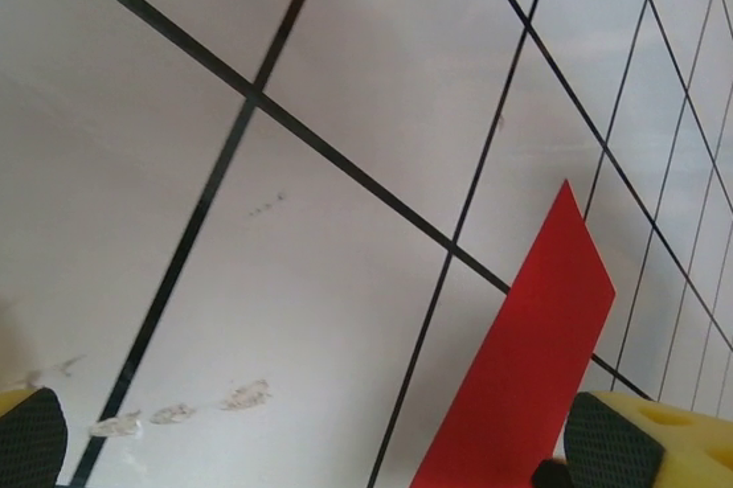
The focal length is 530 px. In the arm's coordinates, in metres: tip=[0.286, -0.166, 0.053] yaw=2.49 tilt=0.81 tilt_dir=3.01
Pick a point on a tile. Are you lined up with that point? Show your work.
Tile: pixel (293, 319)
Where the gripper would land if it went straight down: (191, 352)
Offset right in the picture ≈ 0.031 m
Offset up in the picture ≈ 0.002 m
Picture right, in the arm's axes = (cos(yaw), sin(yaw)) = (cos(2.49), sin(2.49)) = (-0.795, 0.606)
Picture up, in the arm's axes = (-sin(yaw), cos(yaw)) = (-0.606, -0.795)
Move = offset right × picture right + offset up × picture up = 0.031 × (-0.795, 0.606) + 0.002 × (-0.606, -0.795) = (-0.026, 0.017) m
Target = tip + move = (0.286, -0.166) + (-0.026, 0.017) = (0.260, -0.149) m
Length of the move = √((-0.026)² + 0.017²) = 0.031 m
Lined up (within 0.02 m)? 0.031 ≥ 0.02, so no
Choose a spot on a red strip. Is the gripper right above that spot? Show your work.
Red strip: pixel (502, 426)
Where the gripper would land if it went straight down: (191, 352)
Offset right in the picture ≈ 0.149 m
Offset up in the picture ≈ -0.067 m
Picture right, in the arm's axes = (cos(yaw), sin(yaw)) = (cos(2.49), sin(2.49)) = (-0.795, 0.606)
Picture up, in the arm's axes = (-sin(yaw), cos(yaw)) = (-0.606, -0.795)
Move = offset right × picture right + offset up × picture up = 0.149 × (-0.795, 0.606) + (-0.067) × (-0.606, -0.795) = (-0.078, 0.144) m
Target = tip + move = (0.286, -0.166) + (-0.078, 0.144) = (0.208, -0.022) m
Length of the move = √((-0.078)² + 0.144²) = 0.164 m
Lined up (within 0.02 m)? 0.164 ≥ 0.02, so no
